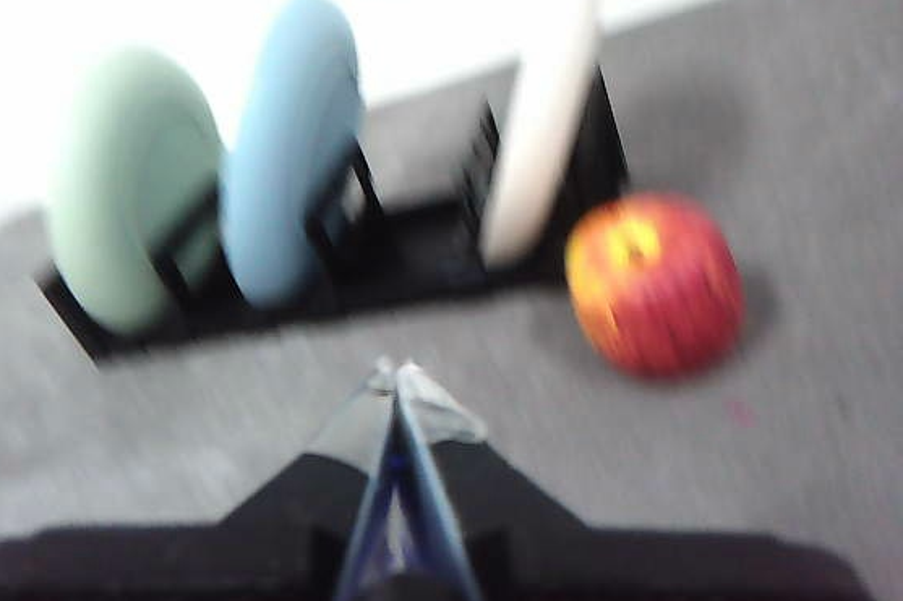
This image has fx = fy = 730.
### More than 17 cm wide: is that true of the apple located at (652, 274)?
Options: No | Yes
No

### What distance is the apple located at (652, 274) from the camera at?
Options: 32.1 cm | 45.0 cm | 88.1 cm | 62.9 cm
32.1 cm

